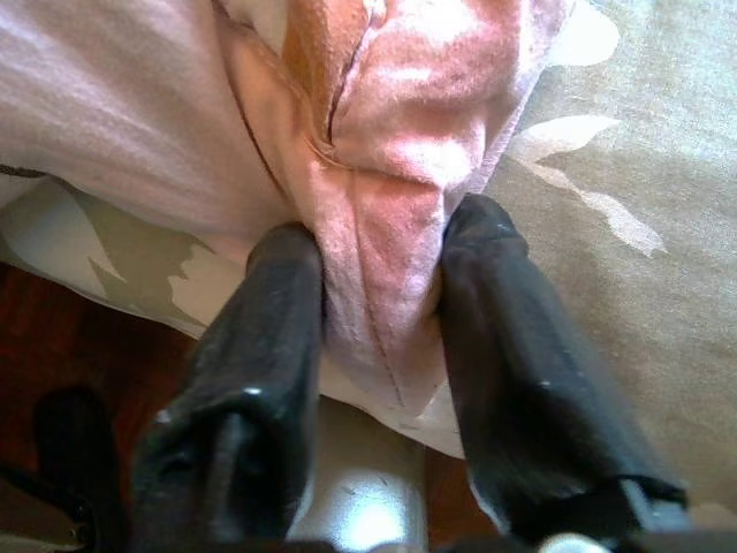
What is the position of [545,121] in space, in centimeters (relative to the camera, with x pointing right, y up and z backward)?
(3.5, 2.9, -8.8)

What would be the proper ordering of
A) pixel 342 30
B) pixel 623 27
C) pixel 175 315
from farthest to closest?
pixel 175 315
pixel 623 27
pixel 342 30

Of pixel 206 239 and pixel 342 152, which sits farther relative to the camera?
pixel 206 239

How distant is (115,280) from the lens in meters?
0.123

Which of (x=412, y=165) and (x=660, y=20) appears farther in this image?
(x=660, y=20)

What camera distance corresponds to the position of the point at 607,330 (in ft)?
0.336

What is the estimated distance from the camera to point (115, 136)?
3.29 inches

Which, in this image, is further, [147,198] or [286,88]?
[147,198]

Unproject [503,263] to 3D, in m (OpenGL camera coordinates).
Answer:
(0.024, 0.002, -0.079)

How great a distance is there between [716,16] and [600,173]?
0.130 ft

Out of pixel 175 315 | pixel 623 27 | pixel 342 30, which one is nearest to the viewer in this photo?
pixel 342 30

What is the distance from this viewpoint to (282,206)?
9.2 cm

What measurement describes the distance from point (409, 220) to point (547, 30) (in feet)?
0.139

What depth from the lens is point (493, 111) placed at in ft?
0.276

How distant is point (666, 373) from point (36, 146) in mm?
138

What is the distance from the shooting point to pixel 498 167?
8.7cm

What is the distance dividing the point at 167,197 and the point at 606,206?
3.59 inches

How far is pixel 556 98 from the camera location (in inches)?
3.44

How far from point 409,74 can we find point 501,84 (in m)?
0.021

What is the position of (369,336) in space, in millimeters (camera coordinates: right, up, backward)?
(1, -12, -84)

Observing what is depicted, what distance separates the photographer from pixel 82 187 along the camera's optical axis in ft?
0.329

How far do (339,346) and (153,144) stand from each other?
5.1 centimetres

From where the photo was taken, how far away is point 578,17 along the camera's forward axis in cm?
8.6
